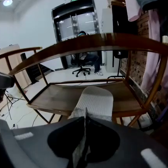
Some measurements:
Please report the distance between the lens and the person at [85, 58]. 158 centimeters.
Which one is more in the foreground, the spot at pixel [96, 81] or the spot at pixel [63, 65]? The spot at pixel [96, 81].
Looking at this photo, what's the depth of the spot at pixel [85, 57]? 154 centimeters.
Find the distance between the spot at pixel [118, 92] and the camera. 28 centimeters.
what depth is the spot at pixel [38, 90] at 149 centimeters.
Estimate the camera's range to the spot at pixel [98, 54]. 227 centimeters.
What distance separates the spot at pixel [118, 91] from the camera? 29 centimeters.
What is the direct line distance between the spot at pixel [98, 54] and the person at [85, 58]? 104 centimeters.
